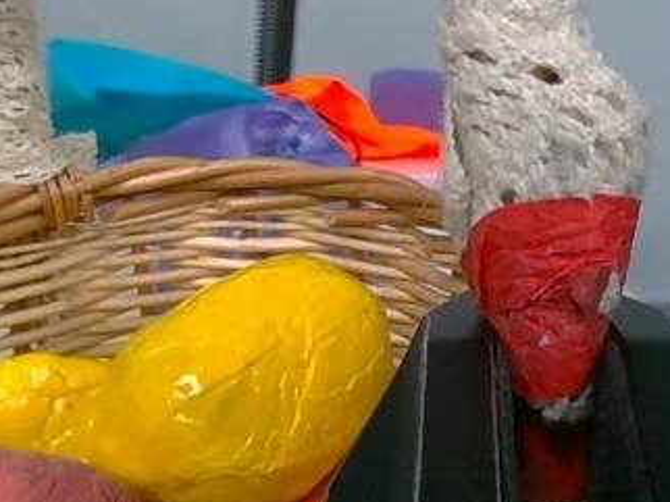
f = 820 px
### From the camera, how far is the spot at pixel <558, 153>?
about 72 millimeters

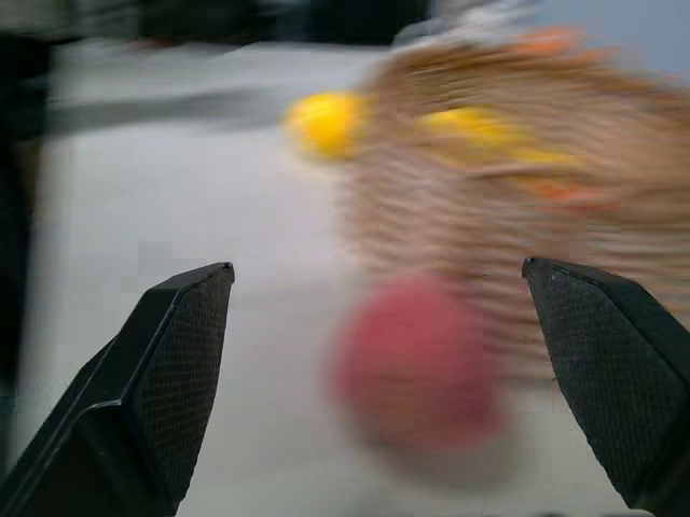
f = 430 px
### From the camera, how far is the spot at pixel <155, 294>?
about 74 millimeters

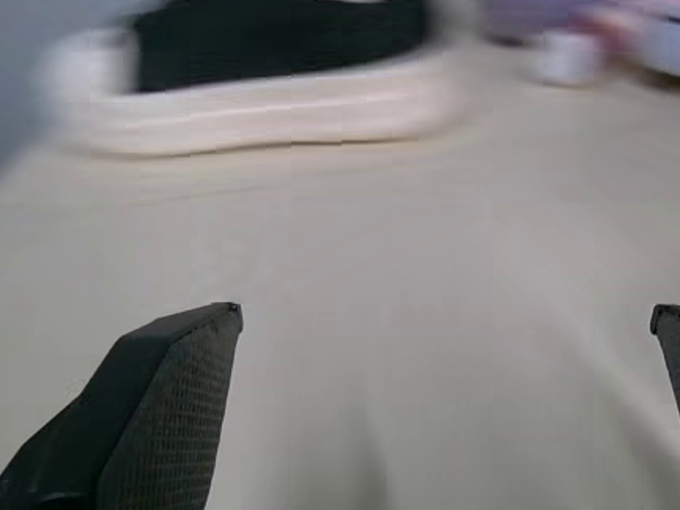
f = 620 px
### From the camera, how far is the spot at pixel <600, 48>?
about 370 millimeters

